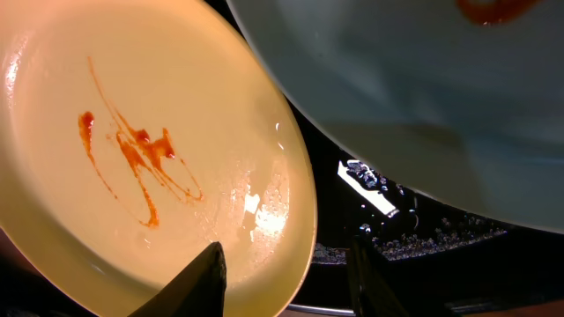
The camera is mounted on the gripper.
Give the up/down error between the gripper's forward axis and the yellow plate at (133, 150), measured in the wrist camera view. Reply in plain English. You need 1.7 centimetres up.
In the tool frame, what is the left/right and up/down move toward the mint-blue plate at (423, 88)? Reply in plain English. Adjust 4.7 centimetres right and 5.3 centimetres up.
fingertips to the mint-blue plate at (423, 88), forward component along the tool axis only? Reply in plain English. Roughly 2.3 centimetres ahead of the tips.
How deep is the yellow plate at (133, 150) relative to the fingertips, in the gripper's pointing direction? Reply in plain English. About 5.6 centimetres, forward only.
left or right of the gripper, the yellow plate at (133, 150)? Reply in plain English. I'm going with left.
